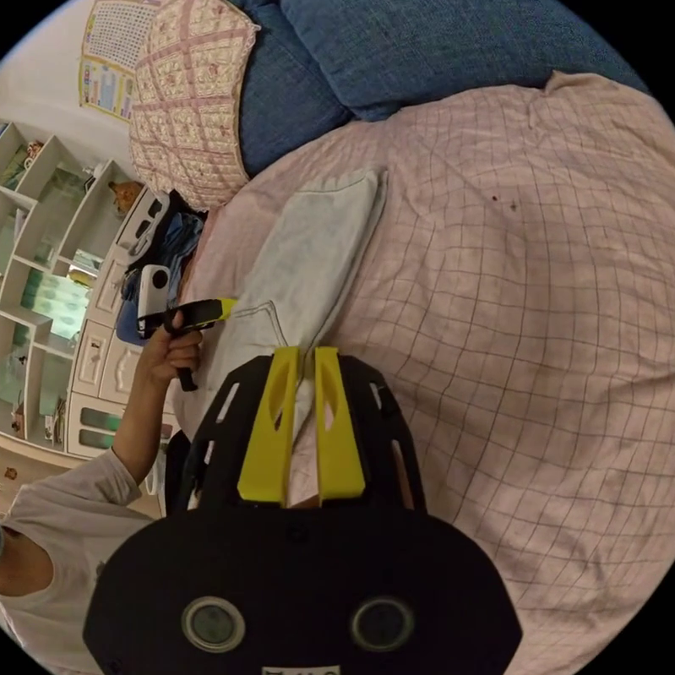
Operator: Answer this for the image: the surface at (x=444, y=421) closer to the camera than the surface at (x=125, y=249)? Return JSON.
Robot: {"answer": true}
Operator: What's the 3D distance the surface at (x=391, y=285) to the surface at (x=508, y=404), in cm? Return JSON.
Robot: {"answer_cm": 19.2}
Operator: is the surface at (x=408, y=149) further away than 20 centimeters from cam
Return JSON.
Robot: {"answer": true}
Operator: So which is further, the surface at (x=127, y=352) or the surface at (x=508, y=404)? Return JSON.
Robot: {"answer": "surface at (x=127, y=352)"}
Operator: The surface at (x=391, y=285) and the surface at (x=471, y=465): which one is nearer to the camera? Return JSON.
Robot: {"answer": "surface at (x=471, y=465)"}
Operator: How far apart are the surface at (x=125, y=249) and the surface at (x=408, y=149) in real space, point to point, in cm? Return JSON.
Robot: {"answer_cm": 236.5}
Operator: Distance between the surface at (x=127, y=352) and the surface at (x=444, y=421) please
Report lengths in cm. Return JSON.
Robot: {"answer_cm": 261.0}
